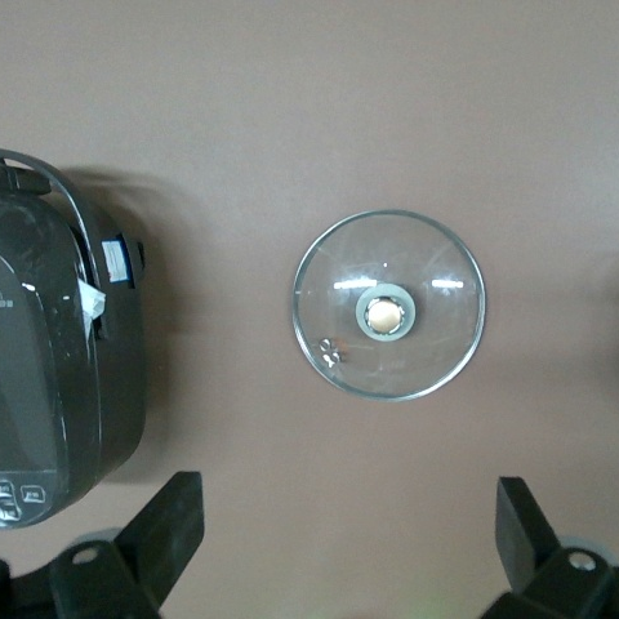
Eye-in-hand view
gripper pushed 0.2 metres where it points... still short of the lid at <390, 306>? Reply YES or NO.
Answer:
YES.
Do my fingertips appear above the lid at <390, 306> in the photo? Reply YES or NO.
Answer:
NO.
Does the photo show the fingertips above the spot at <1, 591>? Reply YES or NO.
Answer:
YES.
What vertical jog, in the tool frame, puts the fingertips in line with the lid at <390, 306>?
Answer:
0.037 metres up.
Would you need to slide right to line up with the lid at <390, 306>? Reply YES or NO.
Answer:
YES.
